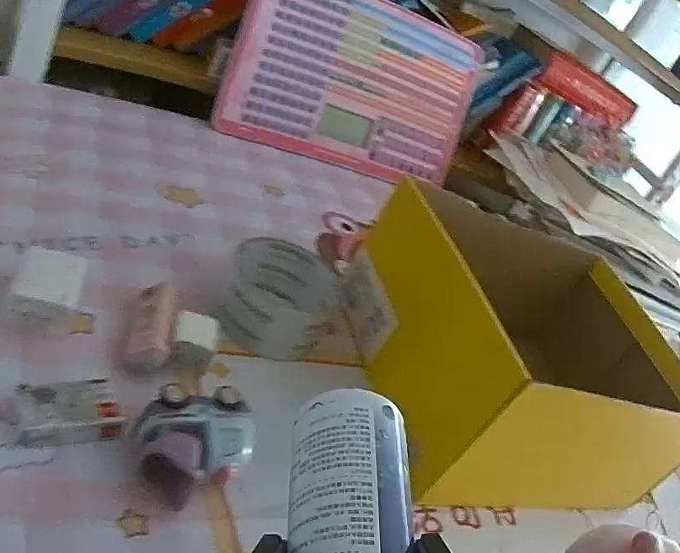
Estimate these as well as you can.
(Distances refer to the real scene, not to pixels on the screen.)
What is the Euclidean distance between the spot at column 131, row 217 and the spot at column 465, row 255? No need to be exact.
28 centimetres
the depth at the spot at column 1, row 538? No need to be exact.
24 centimetres
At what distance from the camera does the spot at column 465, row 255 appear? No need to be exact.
54 centimetres
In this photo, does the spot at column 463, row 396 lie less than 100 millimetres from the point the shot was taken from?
no
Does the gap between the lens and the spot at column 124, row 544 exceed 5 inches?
yes
